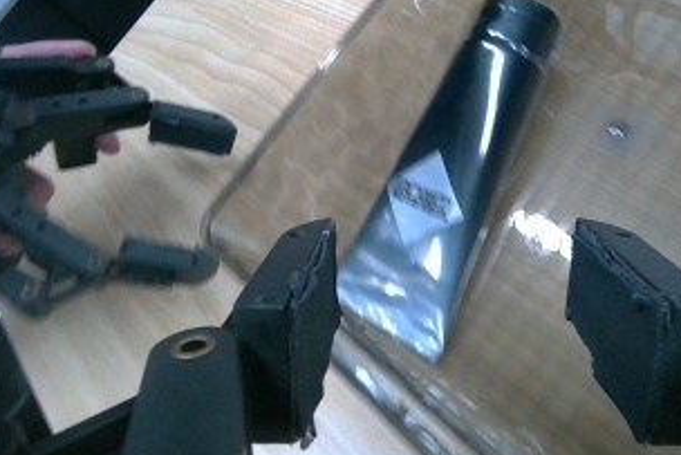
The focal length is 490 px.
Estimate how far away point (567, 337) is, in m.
0.182
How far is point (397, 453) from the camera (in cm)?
19.1
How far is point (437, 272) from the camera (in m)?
0.191
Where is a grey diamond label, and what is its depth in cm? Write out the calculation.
Position in the image: (424, 200)
Edge pixels: (410, 166), (434, 231)
Size in pixels = √((434 − 410)² + (231 − 166)²) = 69 px
Physical size ≈ 2.9 cm
Distance = focal length × physical size / size in pixels = 490 × 2.9 / 69 = 20.6 cm
